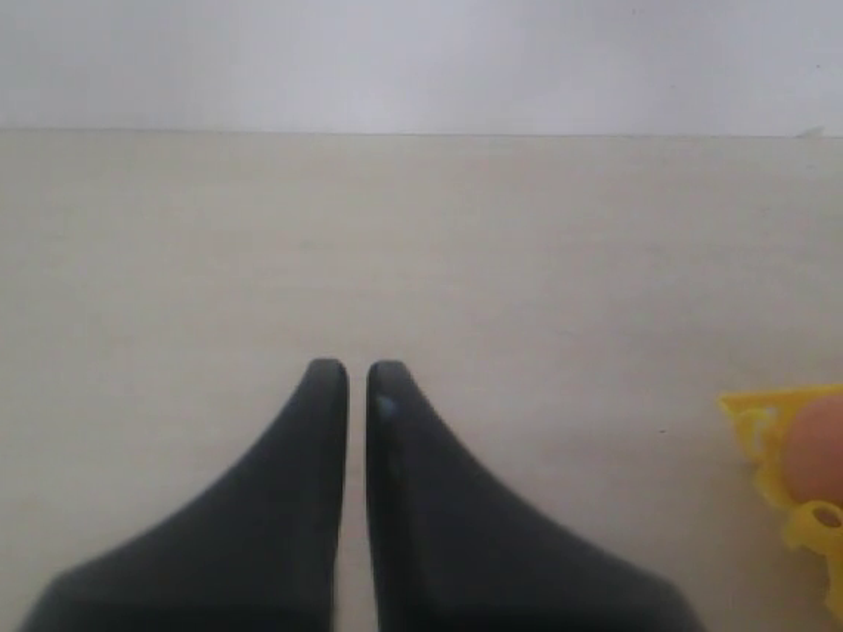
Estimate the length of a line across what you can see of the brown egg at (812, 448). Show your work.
Real size ~ 3.9 cm
Opposite edges: (812, 402), (812, 499)
Apparent size = 499 - 402 = 97 px
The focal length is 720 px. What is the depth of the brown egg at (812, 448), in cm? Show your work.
Distance from the camera = focal length * real size / apparent size = 720 * 3.9 / 97 = 28.9 cm
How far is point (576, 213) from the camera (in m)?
0.554
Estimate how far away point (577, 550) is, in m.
0.065
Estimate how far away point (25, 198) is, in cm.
60.0
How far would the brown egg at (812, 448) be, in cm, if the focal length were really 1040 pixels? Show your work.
Distance from the camera = focal length * real size / apparent size = 1040 * 3.9 / 97 = 41.8 cm
